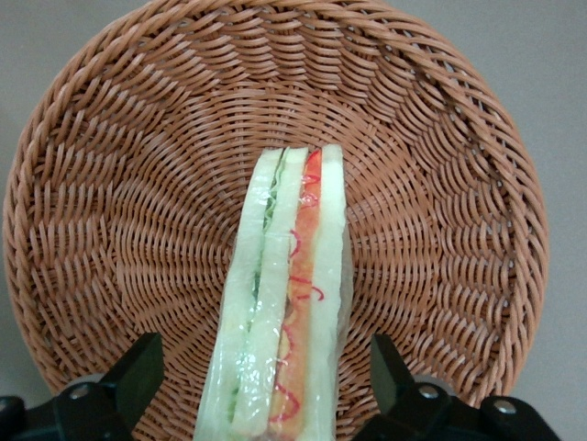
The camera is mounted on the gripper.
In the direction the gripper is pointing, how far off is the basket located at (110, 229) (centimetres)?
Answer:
8.4 cm
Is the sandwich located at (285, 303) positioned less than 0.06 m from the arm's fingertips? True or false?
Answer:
True
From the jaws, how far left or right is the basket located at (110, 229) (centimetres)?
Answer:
Left by 11.3 cm
